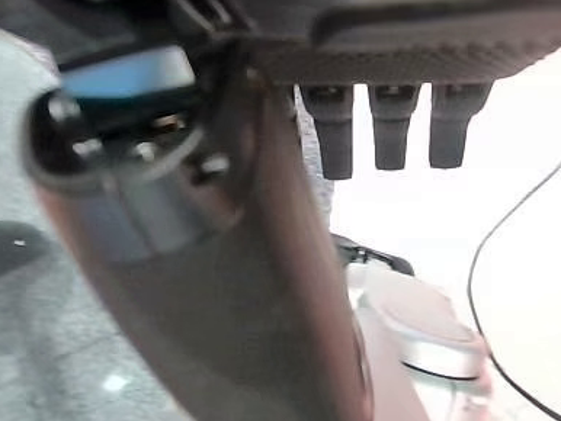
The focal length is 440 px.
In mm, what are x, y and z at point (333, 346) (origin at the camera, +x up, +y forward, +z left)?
(-24, 77, -9)

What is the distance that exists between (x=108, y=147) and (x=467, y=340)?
1.053ft

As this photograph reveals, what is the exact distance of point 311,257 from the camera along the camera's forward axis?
66mm

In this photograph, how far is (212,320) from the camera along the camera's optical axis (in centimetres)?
6.3

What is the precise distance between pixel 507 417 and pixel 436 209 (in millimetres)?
355

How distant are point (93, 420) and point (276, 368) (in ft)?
2.267

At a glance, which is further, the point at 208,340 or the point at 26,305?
the point at 26,305

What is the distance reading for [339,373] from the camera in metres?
0.081

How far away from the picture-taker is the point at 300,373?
0.075 metres

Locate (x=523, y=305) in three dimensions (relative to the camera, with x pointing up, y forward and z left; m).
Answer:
(-0.161, 0.683, -0.407)

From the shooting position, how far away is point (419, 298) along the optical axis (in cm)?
38.7

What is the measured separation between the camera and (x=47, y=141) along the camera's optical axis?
55 mm

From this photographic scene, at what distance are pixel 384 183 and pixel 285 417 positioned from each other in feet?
2.296

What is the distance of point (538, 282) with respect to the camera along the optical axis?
0.685m

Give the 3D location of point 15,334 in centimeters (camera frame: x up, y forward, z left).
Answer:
(-17.9, 70.3, 37.7)

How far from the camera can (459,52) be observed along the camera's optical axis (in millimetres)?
58

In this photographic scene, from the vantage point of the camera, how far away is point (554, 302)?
675 millimetres

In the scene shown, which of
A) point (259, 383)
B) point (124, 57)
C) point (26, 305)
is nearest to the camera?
point (124, 57)

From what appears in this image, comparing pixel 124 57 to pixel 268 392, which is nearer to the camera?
pixel 124 57

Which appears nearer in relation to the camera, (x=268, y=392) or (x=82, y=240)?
(x=82, y=240)

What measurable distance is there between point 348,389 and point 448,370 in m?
0.244

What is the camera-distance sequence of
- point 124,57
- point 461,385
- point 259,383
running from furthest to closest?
point 461,385 > point 259,383 > point 124,57

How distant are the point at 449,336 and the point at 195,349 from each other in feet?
0.959
